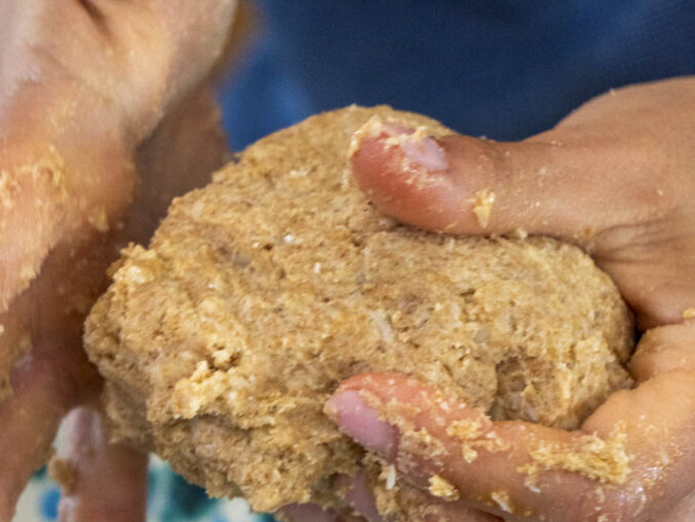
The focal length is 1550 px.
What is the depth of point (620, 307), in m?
0.316
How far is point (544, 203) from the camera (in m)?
0.301
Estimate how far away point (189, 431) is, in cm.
30.7
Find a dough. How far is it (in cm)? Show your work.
Location: (335, 318)
Edges: (86, 334), (622, 305)
Size in pixels = √((622 − 86)² + (334 − 305)²) = 537 px
True size ≈ 10.5 cm
Depth = focal length × true size / size in pixels = 1550 × 10.5 / 537 = 30.3 cm
